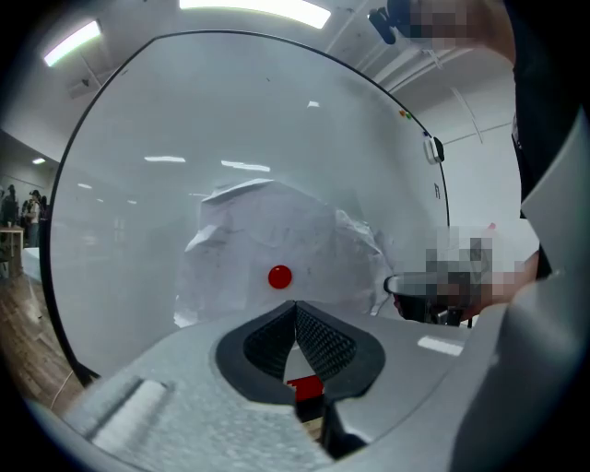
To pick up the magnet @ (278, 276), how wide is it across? 3.0 centimeters.
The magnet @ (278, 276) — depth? 17.7 centimeters.
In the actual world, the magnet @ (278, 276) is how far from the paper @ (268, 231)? 5.9 centimeters.
